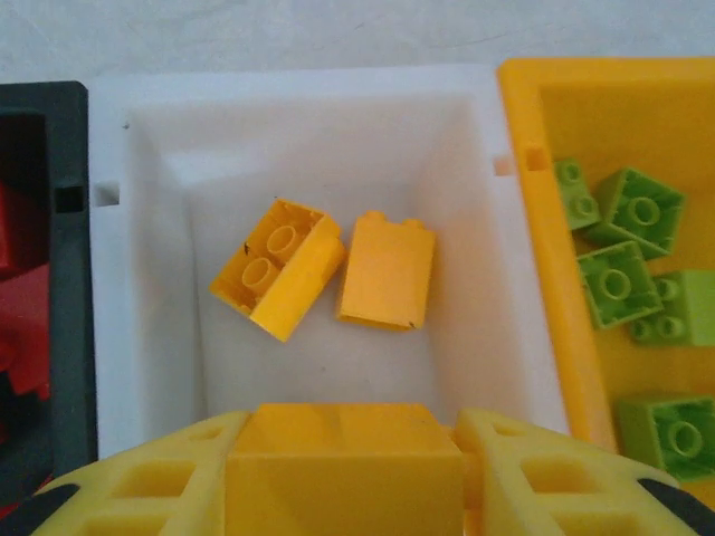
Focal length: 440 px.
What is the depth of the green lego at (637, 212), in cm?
18.9
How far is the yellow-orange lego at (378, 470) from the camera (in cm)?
7.1
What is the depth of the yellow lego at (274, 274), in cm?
16.1
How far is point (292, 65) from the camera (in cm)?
21.3
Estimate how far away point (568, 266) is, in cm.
12.5
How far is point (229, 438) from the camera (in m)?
0.08
